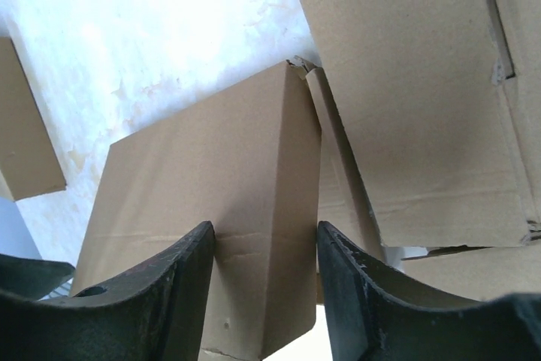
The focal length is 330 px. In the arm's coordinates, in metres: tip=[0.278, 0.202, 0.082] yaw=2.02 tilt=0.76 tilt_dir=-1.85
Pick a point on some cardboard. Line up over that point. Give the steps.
Cardboard: pixel (7, 165)
Spot straight below the gripper: (265, 227)
Offset right in the picture ≈ -0.382 m
Offset up in the picture ≈ -0.052 m (as if seen from straight overhead; perspective puts the point's pixel above the landing spot)
Picture right, in the arm's axes = (cos(yaw), sin(yaw)) = (cos(2.02), sin(2.02)) = (-0.434, 0.901)
Picture up, in the arm's axes = (-sin(yaw), cos(yaw)) = (-0.901, -0.434)
Move = offset right · picture right + offset up · picture up = -0.382 · (-0.434, 0.901) + (-0.052) · (-0.901, -0.434) = (0.213, -0.322) m
Target = tip + move = (0.278, 0.202) + (0.213, -0.322) = (0.491, -0.120) m
Distance to move = √(0.213² + (-0.322)²) = 0.386 m
Already lined up (within 0.02 m)? 0.386 ≥ 0.02, so no
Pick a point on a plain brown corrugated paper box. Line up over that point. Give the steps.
Plain brown corrugated paper box: pixel (219, 165)
Spot straight below the gripper: (265, 227)
Offset right in the picture ≈ -0.034 m
Offset up in the picture ≈ 0.022 m
Picture right, in the arm's axes = (cos(yaw), sin(yaw)) = (cos(2.02), sin(2.02)) = (-0.434, 0.901)
Picture up, in the arm's axes = (-sin(yaw), cos(yaw)) = (-0.901, -0.434)
Move = offset right · picture right + offset up · picture up = -0.034 · (-0.434, 0.901) + 0.022 · (-0.901, -0.434) = (-0.005, -0.040) m
Target = tip + move = (0.278, 0.202) + (-0.005, -0.040) = (0.273, 0.162) m
Distance to move = √((-0.005)² + (-0.040)²) = 0.040 m
Already lined up (within 0.02 m)? 0.040 ≥ 0.02, so no
